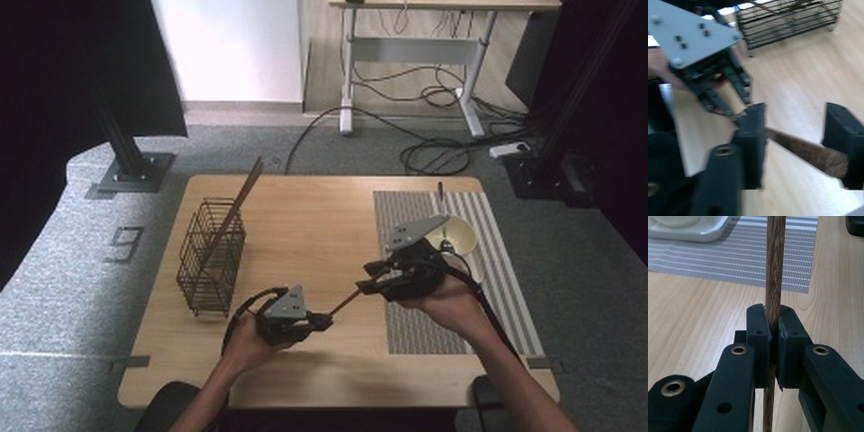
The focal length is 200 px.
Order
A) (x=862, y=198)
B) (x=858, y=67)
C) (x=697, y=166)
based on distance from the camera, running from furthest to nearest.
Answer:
(x=858, y=67), (x=697, y=166), (x=862, y=198)

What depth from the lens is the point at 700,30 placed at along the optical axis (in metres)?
0.185

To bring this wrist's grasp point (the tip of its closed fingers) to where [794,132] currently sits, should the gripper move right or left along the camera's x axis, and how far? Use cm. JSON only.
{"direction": "right", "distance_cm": 4.2}

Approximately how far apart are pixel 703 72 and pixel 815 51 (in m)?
0.265

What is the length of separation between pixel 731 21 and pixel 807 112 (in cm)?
30.6

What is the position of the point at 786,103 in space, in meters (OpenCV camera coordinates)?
(0.055, -0.009, 0.347)

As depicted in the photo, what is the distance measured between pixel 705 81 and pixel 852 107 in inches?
9.61

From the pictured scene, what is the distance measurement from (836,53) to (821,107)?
13.6cm

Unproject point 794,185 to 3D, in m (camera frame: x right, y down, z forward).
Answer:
(0.055, 0.111, 0.275)

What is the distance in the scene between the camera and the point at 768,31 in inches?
17.49

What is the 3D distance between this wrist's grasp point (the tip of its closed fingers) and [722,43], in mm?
118

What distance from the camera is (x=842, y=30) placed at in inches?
16.48

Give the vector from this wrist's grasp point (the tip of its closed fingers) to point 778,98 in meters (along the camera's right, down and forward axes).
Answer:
(0.021, -0.024, 0.244)

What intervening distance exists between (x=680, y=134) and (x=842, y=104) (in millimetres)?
282

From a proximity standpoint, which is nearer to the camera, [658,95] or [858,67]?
[858,67]

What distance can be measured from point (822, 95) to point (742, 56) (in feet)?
0.618

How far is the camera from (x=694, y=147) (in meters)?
0.333

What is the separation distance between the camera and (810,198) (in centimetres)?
26.3

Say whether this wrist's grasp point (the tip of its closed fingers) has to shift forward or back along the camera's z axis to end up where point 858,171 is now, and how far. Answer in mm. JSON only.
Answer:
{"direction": "back", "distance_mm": 39}

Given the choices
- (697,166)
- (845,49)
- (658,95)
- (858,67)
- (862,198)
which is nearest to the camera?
(862,198)

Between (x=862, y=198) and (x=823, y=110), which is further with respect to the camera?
(x=823, y=110)

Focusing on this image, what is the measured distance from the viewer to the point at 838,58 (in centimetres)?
38.1

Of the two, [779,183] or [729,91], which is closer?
[779,183]

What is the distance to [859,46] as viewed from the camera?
0.388 meters

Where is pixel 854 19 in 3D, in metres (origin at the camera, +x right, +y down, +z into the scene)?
(0.230, -0.208, 0.432)

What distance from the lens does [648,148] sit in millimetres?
384

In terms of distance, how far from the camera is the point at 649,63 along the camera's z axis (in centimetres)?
29.8
